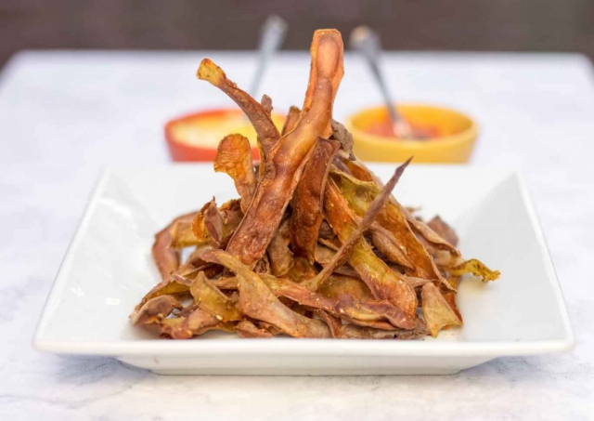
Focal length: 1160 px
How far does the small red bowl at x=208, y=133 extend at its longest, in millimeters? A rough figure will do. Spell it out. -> Seventy-one millimetres
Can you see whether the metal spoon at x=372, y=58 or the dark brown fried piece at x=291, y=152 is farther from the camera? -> The metal spoon
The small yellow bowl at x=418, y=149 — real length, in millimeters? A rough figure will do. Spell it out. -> Seventy-one millimetres
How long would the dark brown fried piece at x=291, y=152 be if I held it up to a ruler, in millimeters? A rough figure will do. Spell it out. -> One hundred one millimetres
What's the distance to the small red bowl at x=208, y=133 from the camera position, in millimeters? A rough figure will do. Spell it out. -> Seven hundred four millimetres
